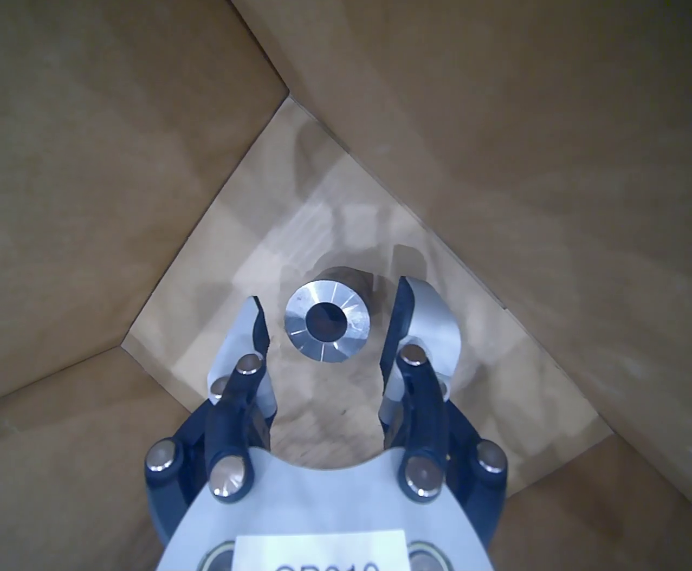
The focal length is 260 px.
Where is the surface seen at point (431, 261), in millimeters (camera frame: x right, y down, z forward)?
(49, -12, 154)

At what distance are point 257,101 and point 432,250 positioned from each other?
4.87 inches

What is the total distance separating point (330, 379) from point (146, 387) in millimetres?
138

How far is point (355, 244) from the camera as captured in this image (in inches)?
6.20

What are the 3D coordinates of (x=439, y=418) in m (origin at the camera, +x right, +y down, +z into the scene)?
(0.024, 0.035, 0.068)

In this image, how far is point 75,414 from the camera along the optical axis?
0.466 feet

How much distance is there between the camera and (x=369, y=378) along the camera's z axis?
0.175 m

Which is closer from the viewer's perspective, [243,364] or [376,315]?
[243,364]

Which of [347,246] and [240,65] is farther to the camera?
[347,246]

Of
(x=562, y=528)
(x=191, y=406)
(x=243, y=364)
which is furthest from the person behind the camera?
(x=191, y=406)

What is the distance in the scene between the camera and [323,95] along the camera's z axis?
104mm

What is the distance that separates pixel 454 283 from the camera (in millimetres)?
155

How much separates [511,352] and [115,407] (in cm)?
25.6

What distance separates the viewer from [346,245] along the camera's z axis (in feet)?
0.520

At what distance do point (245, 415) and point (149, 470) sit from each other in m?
0.028

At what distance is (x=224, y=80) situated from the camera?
10.6 cm

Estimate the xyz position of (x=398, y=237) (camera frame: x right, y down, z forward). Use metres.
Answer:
(0.030, -0.026, 0.154)

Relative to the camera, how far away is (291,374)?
182 mm

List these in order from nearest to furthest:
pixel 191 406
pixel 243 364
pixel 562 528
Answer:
pixel 243 364, pixel 562 528, pixel 191 406

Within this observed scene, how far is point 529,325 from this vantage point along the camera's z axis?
0.144 meters

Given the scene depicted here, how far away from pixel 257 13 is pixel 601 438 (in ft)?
0.943

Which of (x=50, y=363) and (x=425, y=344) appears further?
(x=50, y=363)

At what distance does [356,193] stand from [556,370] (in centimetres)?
16.2
